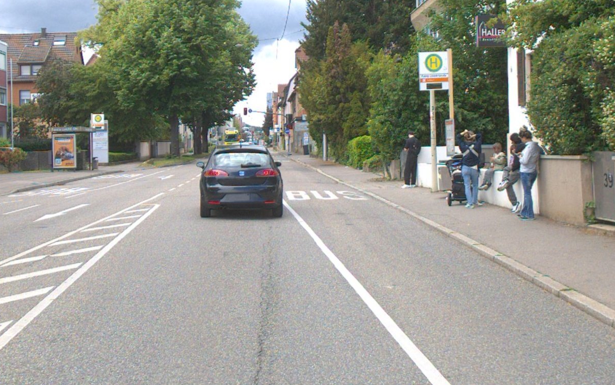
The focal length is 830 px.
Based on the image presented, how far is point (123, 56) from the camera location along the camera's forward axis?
226ft

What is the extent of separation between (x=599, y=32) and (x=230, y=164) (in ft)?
24.2

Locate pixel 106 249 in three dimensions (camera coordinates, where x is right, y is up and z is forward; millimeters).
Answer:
(-2703, -737, 11038)

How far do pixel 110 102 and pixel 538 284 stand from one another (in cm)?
6620

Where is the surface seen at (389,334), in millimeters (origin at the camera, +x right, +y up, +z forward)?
(621, -1022, 6394)

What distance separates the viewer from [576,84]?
42.2 ft

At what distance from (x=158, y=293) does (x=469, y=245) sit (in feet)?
18.3

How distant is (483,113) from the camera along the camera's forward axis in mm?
31591

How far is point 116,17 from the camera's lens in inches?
2721

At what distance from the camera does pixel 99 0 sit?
77.9m

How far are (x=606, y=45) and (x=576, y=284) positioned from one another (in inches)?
180

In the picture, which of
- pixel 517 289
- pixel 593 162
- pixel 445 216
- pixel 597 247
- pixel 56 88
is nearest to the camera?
pixel 517 289

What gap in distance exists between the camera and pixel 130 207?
18930 millimetres

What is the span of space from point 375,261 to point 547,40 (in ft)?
18.9

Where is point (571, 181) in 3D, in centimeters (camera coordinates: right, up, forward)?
(431, 18, 1383)

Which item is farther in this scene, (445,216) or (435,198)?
(435,198)

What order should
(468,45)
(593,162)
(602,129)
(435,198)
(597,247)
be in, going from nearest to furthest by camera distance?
(597,247) < (602,129) < (593,162) < (435,198) < (468,45)

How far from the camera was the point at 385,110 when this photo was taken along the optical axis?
101 feet

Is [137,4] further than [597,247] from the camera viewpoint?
Yes

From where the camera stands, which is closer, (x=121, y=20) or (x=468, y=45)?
(x=468, y=45)

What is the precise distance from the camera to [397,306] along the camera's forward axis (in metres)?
7.45

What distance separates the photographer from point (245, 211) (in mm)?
17262

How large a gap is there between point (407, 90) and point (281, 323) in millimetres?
24063
